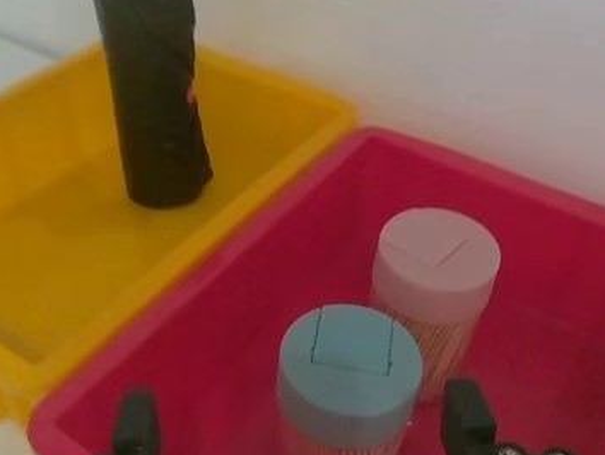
the depth at the pink-lidded jar near x=436, y=283?
A) 48.8 cm
B) 26.2 cm

B) 26.2 cm

Roughly how far is the blue-lidded jar near x=347, y=409 from the spot at pixel x=390, y=103 in the actual scene?
A) 52.0 cm
B) 12.3 cm
C) 25.3 cm
D) 107.0 cm

C) 25.3 cm

I'd like the distance from the camera to the blue-lidded jar near x=347, y=409.
A) 9.7 cm
B) 21.4 cm
C) 14.4 cm

B) 21.4 cm

I'd like the distance from the camera to the spot at pixel x=115, y=271.
A) 62.3 cm
B) 37.3 cm

B) 37.3 cm

